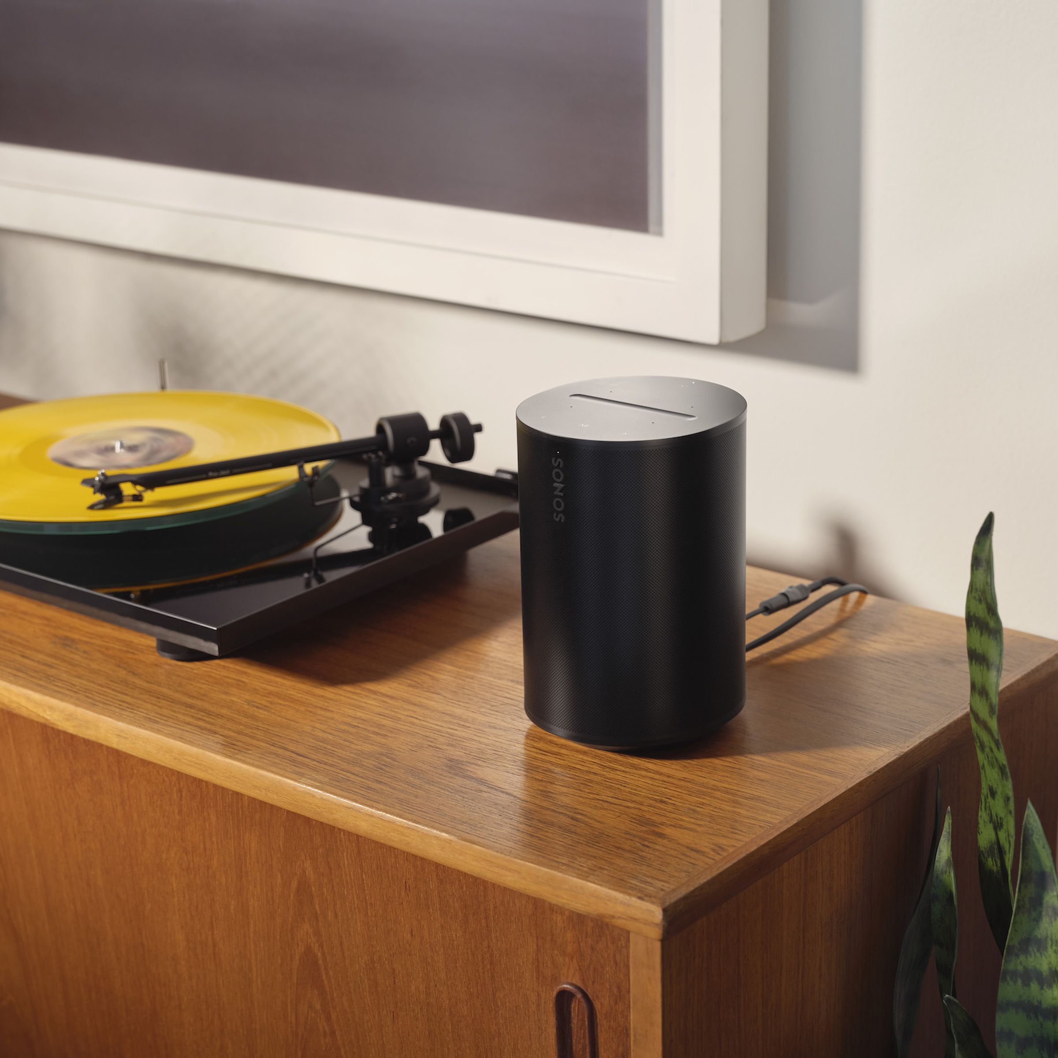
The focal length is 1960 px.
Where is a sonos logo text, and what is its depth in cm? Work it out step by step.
Location: (558, 489)
Edge pixels: (558, 456), (559, 521)
Span in pixels = √((559 − 558)² + (521 − 456)²) = 65 px
Real span ≈ 3.3 cm
Distance from the camera = focal length × real span ÷ span in pixels = 1960 × 3.3 ÷ 65 = 99.5 cm
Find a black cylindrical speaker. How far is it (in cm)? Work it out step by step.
Location: (632, 558)
Edge pixels: (632, 380), (632, 748)
Span in pixels = 748 − 380 = 368 px
Real span ≈ 19.2 cm
Distance from the camera = focal length × real span ÷ span in pixels = 1960 × 19.2 ÷ 368 = 102.3 cm
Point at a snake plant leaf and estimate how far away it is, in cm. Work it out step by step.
Location: (988, 736)
Edge pixels: (985, 521), (1001, 949)
Span in pixels = √((1001 − 985)² + (949 − 521)²) = 428 px
Real span ≈ 21.7 cm
Distance from the camera = focal length × real span ÷ span in pixels = 1960 × 21.7 ÷ 428 = 99.4 cm
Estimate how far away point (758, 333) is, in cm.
133.3
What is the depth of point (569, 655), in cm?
103.7
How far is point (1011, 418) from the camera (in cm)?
123.3
